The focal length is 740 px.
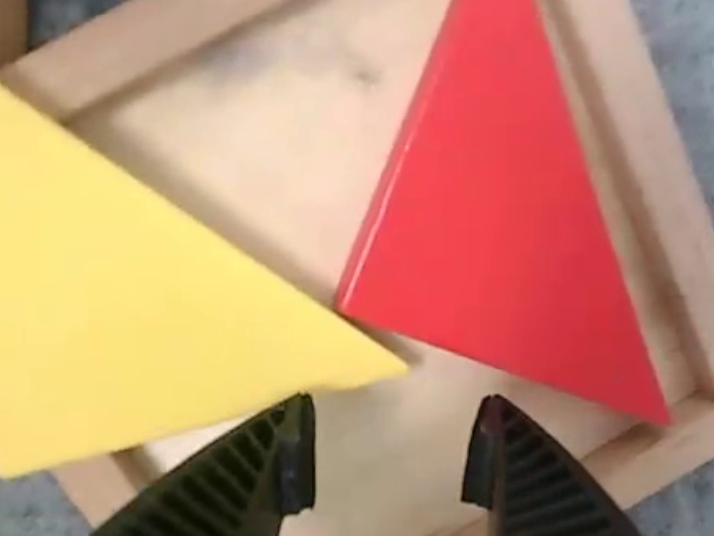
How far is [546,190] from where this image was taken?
0.130 m

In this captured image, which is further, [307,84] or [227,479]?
[307,84]

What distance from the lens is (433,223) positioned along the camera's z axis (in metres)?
0.126

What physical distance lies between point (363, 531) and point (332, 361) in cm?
3.9

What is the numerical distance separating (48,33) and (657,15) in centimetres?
10.6

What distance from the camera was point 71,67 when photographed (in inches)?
4.45

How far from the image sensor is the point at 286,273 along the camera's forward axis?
0.425 feet

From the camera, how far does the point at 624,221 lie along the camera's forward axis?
13.9cm

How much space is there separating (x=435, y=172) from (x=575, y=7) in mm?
36

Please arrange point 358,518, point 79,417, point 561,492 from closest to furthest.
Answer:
point 561,492 → point 79,417 → point 358,518

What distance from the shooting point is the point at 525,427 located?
0.113 m

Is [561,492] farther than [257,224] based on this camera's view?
No

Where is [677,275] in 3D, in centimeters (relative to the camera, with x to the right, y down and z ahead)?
(5.9, 0.1, 13.9)

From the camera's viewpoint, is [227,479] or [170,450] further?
[170,450]

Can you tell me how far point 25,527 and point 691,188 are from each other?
0.441 feet

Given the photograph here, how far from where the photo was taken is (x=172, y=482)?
3.89 inches

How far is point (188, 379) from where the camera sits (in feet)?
0.403

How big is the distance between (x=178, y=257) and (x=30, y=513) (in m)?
0.055

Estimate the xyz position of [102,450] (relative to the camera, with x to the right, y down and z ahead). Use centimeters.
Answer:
(-4.2, 3.0, 12.2)

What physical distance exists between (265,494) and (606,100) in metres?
0.088

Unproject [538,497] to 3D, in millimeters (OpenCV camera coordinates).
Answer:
(24, 31, 98)

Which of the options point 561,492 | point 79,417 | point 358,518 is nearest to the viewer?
point 561,492

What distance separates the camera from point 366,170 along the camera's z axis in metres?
0.129
